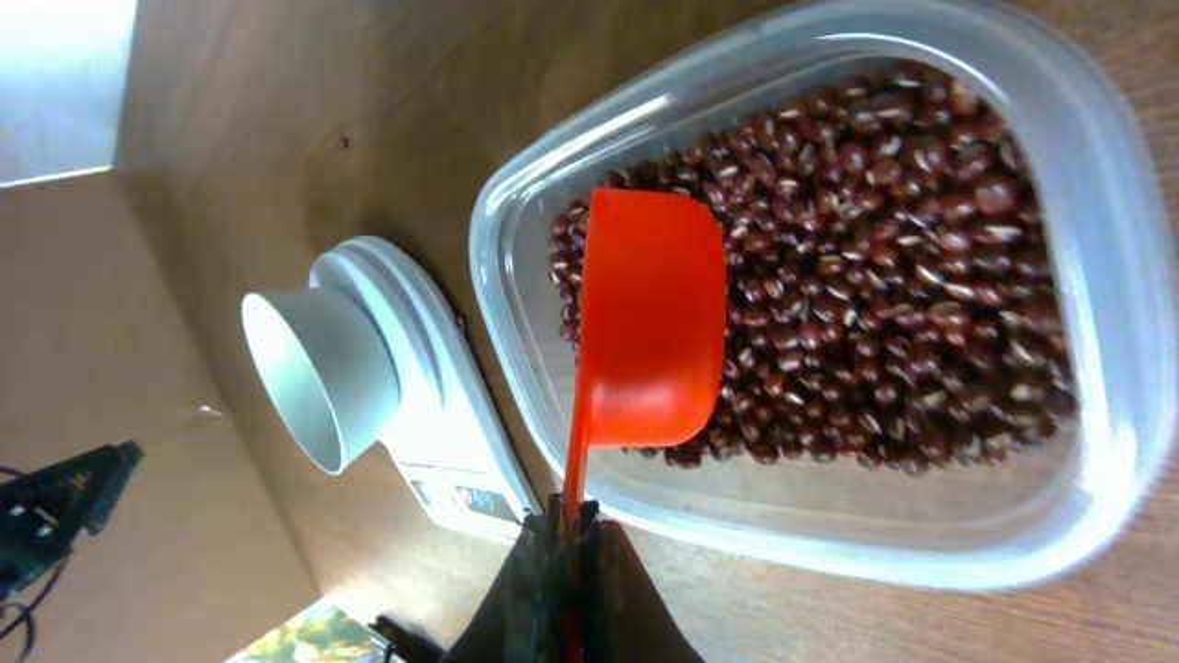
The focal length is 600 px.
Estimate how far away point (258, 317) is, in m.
0.372
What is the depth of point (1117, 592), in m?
0.166
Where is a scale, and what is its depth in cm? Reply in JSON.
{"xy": [444, 439], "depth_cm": 38.1}
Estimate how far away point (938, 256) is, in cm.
12.4
